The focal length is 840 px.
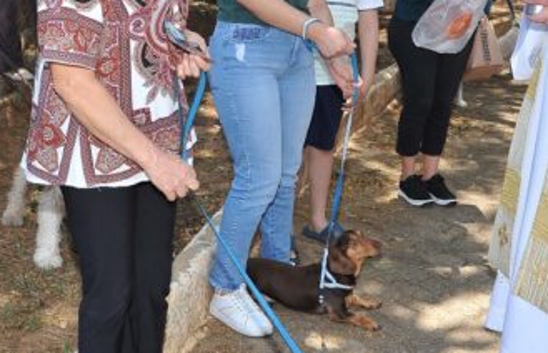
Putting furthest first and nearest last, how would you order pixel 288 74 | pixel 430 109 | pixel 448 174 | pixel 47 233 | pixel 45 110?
pixel 448 174, pixel 430 109, pixel 47 233, pixel 288 74, pixel 45 110

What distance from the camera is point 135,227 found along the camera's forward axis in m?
2.62

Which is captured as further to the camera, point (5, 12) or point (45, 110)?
point (5, 12)

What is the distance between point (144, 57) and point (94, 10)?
9.4 inches

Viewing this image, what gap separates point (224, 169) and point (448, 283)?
185 centimetres

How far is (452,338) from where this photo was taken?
13.2 ft

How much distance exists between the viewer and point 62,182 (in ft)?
7.94

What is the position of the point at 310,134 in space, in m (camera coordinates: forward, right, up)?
(4.59, 0.20, 0.23)

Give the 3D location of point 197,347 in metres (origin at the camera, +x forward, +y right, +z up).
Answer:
(3.85, -0.35, -0.77)

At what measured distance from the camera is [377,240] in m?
4.72

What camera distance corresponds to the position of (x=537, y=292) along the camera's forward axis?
129 inches

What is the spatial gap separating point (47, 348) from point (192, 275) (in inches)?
28.4

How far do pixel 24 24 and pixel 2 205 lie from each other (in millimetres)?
2063

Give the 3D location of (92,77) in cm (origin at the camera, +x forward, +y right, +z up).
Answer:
(223, -48, 26)

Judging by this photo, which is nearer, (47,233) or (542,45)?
(542,45)

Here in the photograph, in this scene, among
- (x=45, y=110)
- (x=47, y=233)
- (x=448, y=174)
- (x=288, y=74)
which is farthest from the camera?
(x=448, y=174)

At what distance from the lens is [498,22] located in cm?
1160

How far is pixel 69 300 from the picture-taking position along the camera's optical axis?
3.98 metres

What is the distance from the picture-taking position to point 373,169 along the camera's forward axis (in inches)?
243

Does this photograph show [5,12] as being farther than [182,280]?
Yes

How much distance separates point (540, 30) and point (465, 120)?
12.9 feet

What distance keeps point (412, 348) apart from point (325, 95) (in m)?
1.37

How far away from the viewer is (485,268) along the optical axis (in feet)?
15.5
